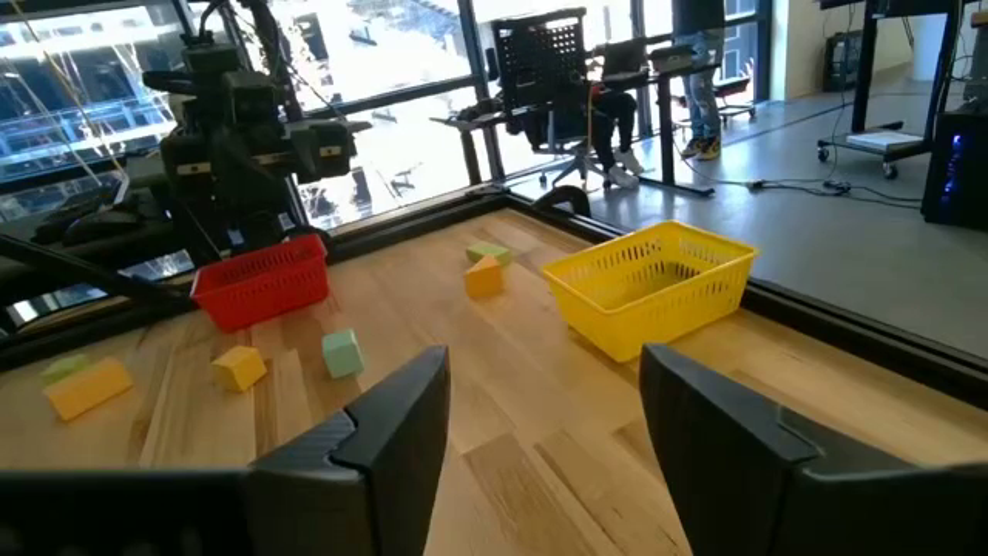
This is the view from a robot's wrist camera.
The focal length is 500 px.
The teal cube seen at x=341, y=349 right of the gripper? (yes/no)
no
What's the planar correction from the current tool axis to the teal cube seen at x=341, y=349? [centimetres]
15.8 left; 16.3 down
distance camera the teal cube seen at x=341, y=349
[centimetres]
45.3
